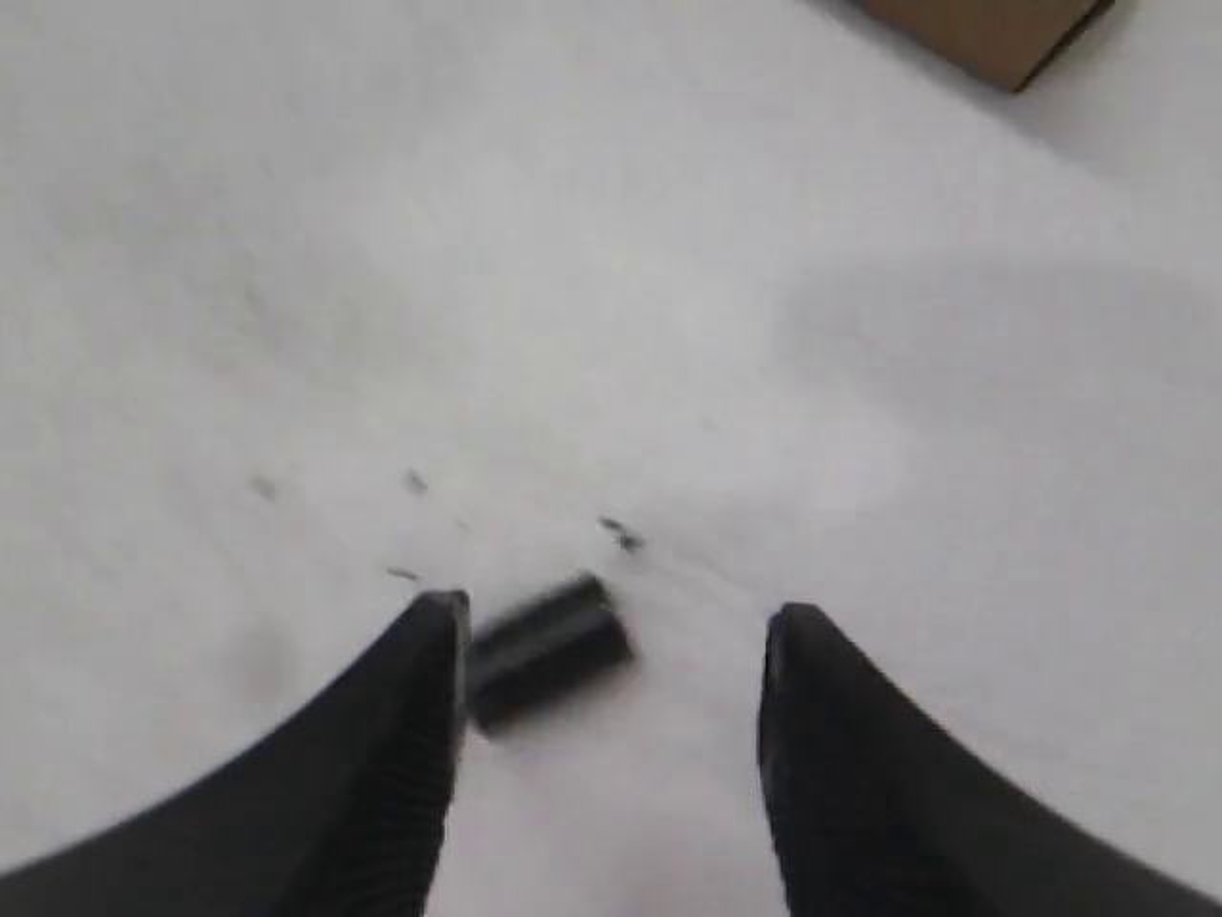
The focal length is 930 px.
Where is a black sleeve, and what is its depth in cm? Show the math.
Location: (548, 650)
Edges: (515, 607), (561, 700)
Apparent span = √((561 - 515)² + (700 - 607)²) = 104 px
Actual span ≈ 2.0 cm
Distance from the camera = focal length × actual span / apparent span = 930 × 2.0 / 104 = 17.9 cm
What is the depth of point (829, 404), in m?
0.196
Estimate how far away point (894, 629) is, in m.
0.189
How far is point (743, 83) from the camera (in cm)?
20.6
